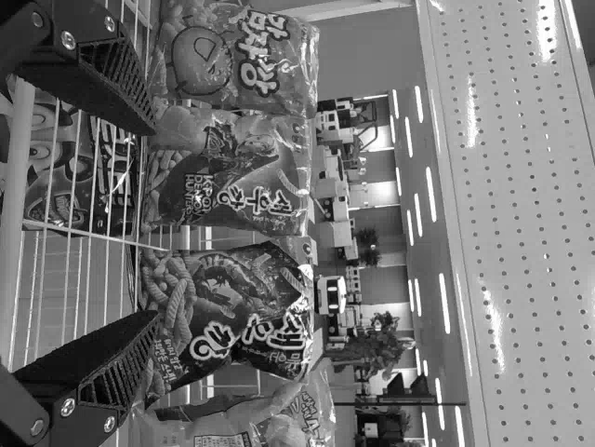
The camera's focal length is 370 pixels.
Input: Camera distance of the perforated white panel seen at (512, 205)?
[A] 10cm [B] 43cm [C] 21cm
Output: B
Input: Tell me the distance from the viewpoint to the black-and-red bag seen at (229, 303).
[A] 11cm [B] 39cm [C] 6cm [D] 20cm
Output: B
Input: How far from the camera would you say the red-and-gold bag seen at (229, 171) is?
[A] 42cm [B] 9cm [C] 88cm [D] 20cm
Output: A
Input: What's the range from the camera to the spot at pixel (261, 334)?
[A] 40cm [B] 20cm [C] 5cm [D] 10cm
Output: A
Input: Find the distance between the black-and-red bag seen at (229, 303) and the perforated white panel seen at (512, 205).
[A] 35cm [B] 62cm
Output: A
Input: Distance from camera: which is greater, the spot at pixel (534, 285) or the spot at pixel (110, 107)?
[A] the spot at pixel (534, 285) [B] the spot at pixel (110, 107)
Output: A
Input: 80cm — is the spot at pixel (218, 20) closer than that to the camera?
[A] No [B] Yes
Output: B
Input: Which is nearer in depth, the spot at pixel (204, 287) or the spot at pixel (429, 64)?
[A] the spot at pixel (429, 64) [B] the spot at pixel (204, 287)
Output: B
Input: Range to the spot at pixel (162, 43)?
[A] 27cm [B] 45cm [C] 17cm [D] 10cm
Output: B
